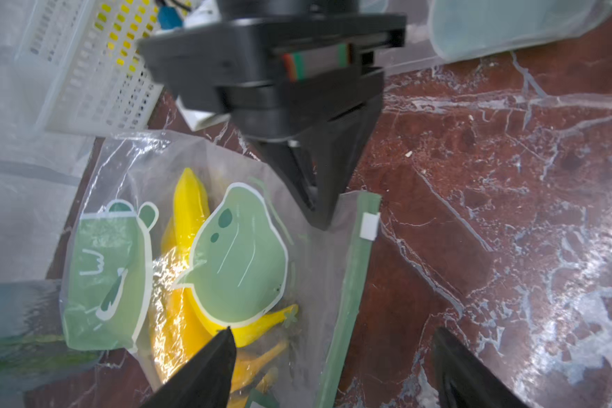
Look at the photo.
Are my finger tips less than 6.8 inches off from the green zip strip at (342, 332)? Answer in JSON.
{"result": true}
